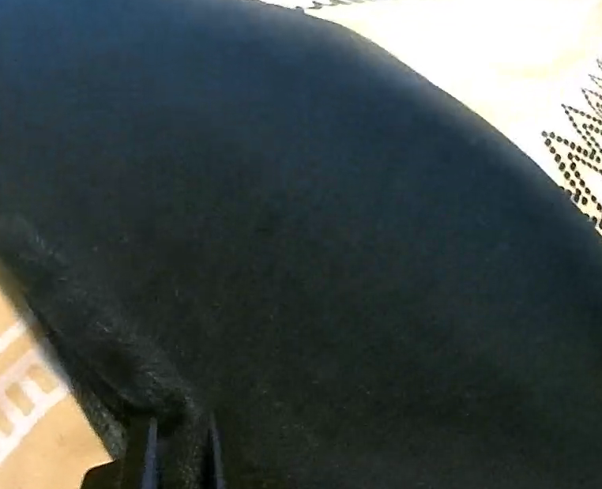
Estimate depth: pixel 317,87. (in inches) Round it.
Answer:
roughly 8 in
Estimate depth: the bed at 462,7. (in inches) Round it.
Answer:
roughly 15 in
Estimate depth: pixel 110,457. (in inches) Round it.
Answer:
roughly 4 in
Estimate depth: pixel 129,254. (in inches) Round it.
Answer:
roughly 5 in
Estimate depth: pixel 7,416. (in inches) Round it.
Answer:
roughly 4 in
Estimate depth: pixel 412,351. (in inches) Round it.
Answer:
roughly 6 in
